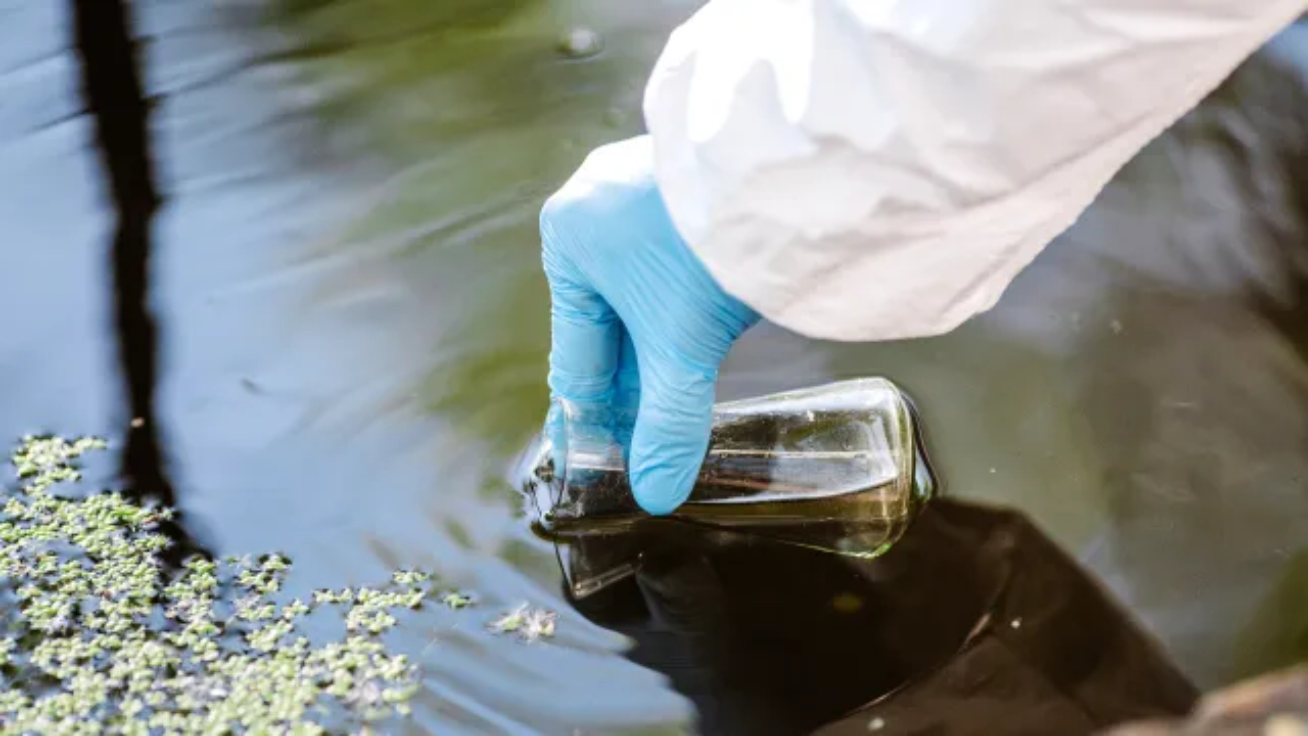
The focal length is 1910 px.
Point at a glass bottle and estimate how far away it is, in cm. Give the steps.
Location: (749, 469)
Edges: (524, 477), (928, 465)
Apparent size = sqrt((928 - 524)^2 + (477 - 465)^2) = 404 px
Real size: about 14.6 cm
Distance from the camera = focal length * real size / apparent size = 1910 * 14.6 / 404 = 69.0 cm
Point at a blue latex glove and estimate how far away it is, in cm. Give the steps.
Location: (634, 315)
Edges: (593, 152), (679, 503)
Apparent size = sqrt((679 - 593)^2 + (503 - 152)^2) = 361 px
Real size: about 12.3 cm
Distance from the camera = focal length * real size / apparent size = 1910 * 12.3 / 361 = 65.1 cm
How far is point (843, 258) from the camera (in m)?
0.594
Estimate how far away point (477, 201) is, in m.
0.798
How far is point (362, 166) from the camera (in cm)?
81.7
